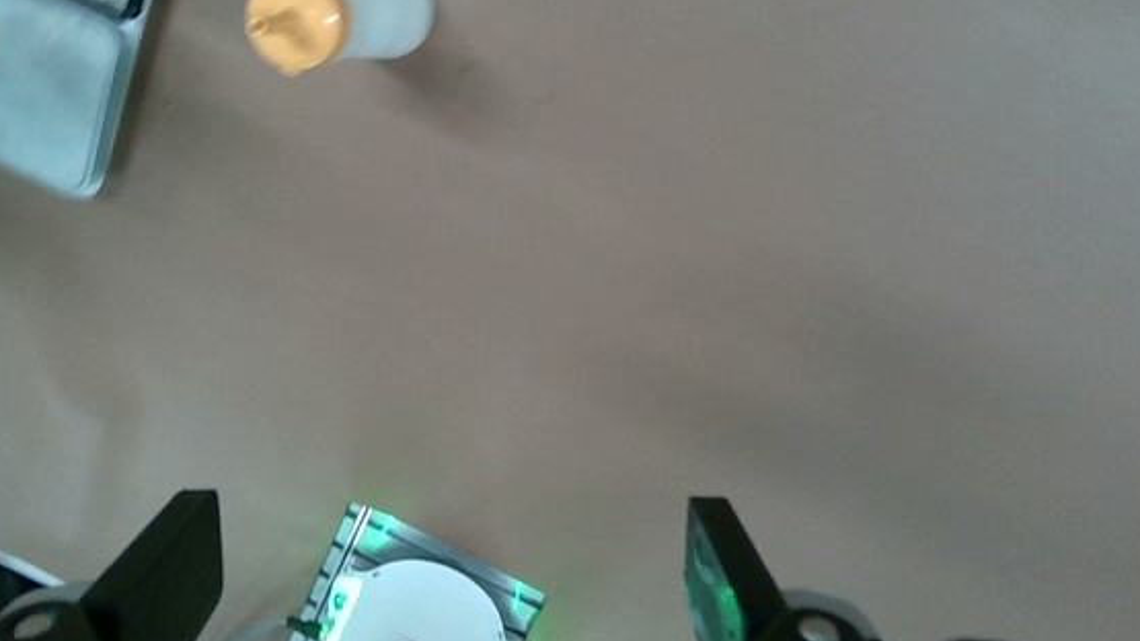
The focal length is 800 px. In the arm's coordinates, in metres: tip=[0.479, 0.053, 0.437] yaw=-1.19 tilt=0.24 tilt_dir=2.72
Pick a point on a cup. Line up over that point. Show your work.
Cup: pixel (368, 9)
Going straight down, the gripper lands at: (594, 140)
Offset right in the picture ≈ -0.123 m
Offset up in the picture ≈ 0.096 m
Picture right, in the arm's axes = (cos(yaw), sin(yaw)) = (cos(-1.19), sin(-1.19)) = (0.372, -0.928)
Picture up, in the arm's axes = (-sin(yaw), cos(yaw)) = (0.928, 0.372)
Move = offset right × picture right + offset up × picture up = -0.123 × (0.372, -0.928) + 0.096 × (0.928, 0.372) = (0.043, 0.150) m
Target = tip + move = (0.479, 0.053) + (0.043, 0.150) = (0.522, 0.203) m
Distance to move = √(0.043² + 0.150²) = 0.156 m
Lined up before moving (within 0.02 m)? 0.156 ≥ 0.02, so no
